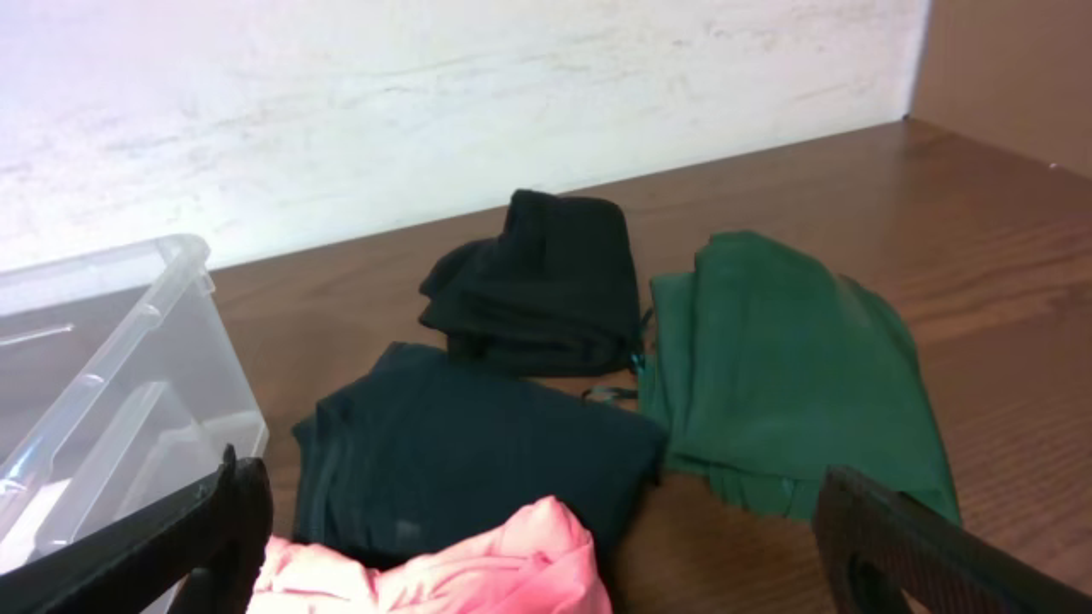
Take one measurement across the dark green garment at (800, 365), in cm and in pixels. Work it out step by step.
Physical size ~ 13.8 cm
Edge pixels: (797, 517), (803, 255)
Size in pixels = sqrt((803 - 797)**2 + (517 - 255)**2) = 262 px
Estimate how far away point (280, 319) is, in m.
0.49
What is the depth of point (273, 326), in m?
0.48
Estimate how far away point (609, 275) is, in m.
0.37
